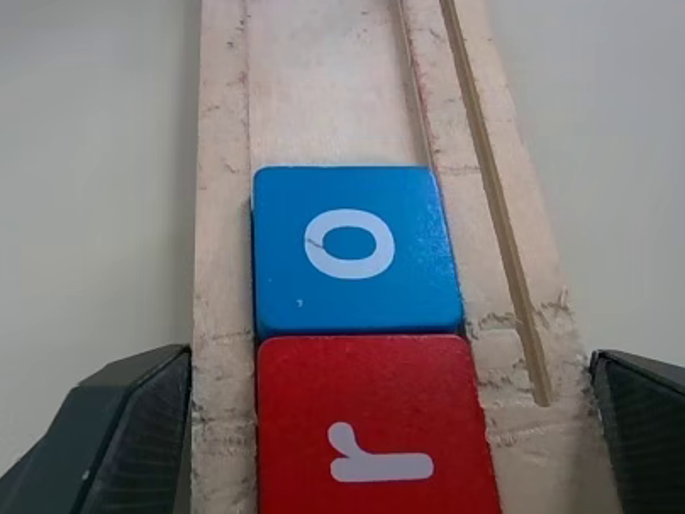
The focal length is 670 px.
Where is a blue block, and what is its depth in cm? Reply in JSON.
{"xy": [351, 240], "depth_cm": 10.1}
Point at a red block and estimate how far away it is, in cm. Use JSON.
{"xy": [373, 448], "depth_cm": 8.7}
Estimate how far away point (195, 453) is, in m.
0.089
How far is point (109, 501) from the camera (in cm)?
6.8
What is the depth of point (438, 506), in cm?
8.4
